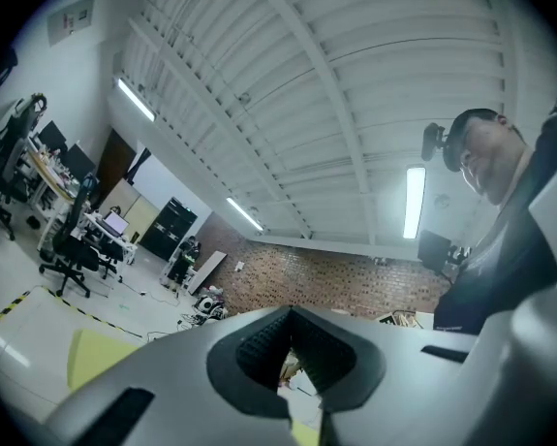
### The spot at pixel (316,232) is how far from the spot at pixel (349,182)? Give it in cm.
172

### From this vantage point, how far off is the spot at pixel (349,182)? Give it in cm.
196

### In this picture, how far from the camera is the spot at pixel (307,158)? Give it in cm.
197

### Is the spot at pixel (316,232) or is the spot at pixel (377,281) the farther one from the camera?
spot at pixel (316,232)

### Is the gap between the camera and the spot at pixel (395,302) smaller than 100 cm?
no

### I want to know how far the spot at pixel (193,116) is from the camera. Give it in cm.
209

### Quick one: depth of the spot at pixel (224,181)? Give it in cm.
339

### In the actual world, the spot at pixel (307,158) is how far from the spot at pixel (193,116)? Give it in cm.
212

